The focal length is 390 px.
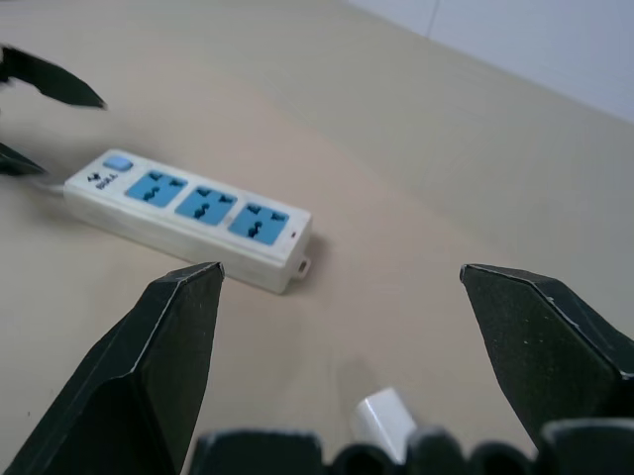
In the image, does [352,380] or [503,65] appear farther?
[503,65]

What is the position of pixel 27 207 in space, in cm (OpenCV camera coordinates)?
(-21.9, -2.3, 29.7)

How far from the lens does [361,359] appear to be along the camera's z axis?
0.783ft

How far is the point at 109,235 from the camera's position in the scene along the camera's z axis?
0.289 m

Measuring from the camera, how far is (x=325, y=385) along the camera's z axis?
22.6 centimetres

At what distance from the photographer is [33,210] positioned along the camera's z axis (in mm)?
296

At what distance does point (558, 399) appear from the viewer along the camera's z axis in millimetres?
67

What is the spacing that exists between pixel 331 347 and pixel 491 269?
6.64 inches

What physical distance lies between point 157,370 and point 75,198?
0.874ft

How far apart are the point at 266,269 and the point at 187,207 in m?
0.073

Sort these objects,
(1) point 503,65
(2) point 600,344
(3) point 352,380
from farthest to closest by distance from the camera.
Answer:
(1) point 503,65 > (3) point 352,380 > (2) point 600,344

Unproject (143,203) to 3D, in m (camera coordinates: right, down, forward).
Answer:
(-0.118, -0.023, 0.273)

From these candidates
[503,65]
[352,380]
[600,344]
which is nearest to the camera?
[600,344]

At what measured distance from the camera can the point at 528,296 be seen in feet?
0.244

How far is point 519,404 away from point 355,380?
160 mm

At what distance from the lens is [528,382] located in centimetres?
7.5

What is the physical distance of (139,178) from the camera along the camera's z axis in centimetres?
29.1

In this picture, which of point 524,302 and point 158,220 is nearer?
point 524,302

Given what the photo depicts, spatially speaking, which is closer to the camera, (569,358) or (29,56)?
(569,358)

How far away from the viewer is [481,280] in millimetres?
92

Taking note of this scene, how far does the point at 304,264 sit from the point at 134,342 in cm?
22.9

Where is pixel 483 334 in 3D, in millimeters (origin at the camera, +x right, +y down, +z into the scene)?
(41, 23, 92)

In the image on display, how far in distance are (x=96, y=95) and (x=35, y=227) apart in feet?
0.374
